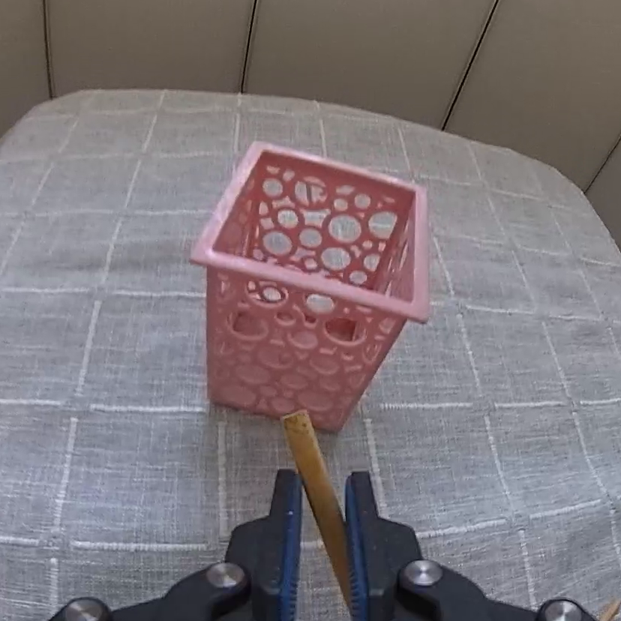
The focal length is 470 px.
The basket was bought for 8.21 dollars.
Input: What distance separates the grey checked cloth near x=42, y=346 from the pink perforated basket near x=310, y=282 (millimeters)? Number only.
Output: 156
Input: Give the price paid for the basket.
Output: 8.21 dollars
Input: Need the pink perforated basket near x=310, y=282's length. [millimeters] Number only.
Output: 117
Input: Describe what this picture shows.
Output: A robot gripper holds a thin wooden stick in front of a pink basket with round holes, which stands on a grey checked cloth.
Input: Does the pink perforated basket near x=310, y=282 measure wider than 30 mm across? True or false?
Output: True.
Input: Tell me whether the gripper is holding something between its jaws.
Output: Yes, it is.
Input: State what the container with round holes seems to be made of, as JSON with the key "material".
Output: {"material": "plastic"}
